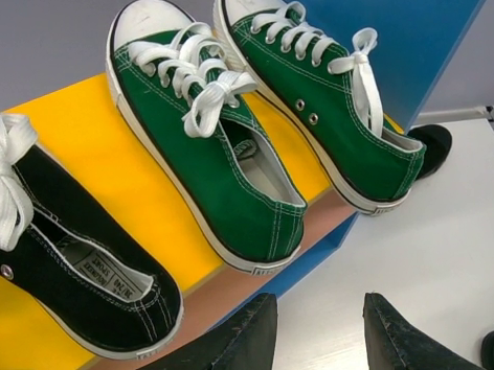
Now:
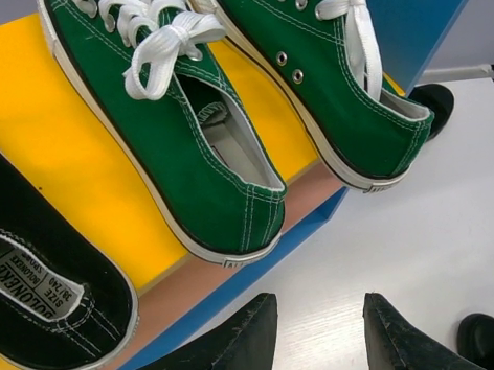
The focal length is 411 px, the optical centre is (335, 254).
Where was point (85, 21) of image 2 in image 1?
[144, 79]
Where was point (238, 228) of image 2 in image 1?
[267, 238]
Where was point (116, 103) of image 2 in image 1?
[168, 143]
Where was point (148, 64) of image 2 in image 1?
[200, 111]
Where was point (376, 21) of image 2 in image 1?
[377, 74]
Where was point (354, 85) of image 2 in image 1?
[360, 124]
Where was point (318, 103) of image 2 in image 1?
[330, 140]
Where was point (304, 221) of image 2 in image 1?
[317, 245]
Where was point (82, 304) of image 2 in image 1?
[152, 289]
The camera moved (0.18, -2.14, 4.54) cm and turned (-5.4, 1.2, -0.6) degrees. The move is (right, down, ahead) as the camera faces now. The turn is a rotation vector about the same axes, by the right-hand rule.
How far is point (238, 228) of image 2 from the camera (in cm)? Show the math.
Match in image 1: (267, 238)
Lens distortion: small
Corrected for the turn = (267, 238) rotated by (5.4, -1.2, 0.6) degrees = (258, 198)
Parallax in y = 198 - 228 = -30 px
Pixels from centre = 198 - 254 = -56 px
Depth = (focal length * move down - pixels from centre * move ahead) / parallax = (411 * (-2.14) - (-56) * 4.54) / (-30) = (-879.54 - (-254.24)) / (-30) = -625.3 / (-30) = 20.8 cm
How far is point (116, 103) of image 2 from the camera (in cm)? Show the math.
Match in image 1: (168, 143)
Lens distortion: small
Corrected for the turn = (168, 143) rotated by (5.4, -1.2, 0.6) degrees = (154, 97)
Parallax in x = 154 - 116 = 38 px
Pixels from centre = 154 - 335 = -181 px
Depth = (focal length * move right - pixels from centre * move ahead) / parallax = (411 * 0.18 - (-181) * 4.54) / 38 = (73.98 - (-821.74)) / 38 = 895.72 / 38 = 23.6 cm
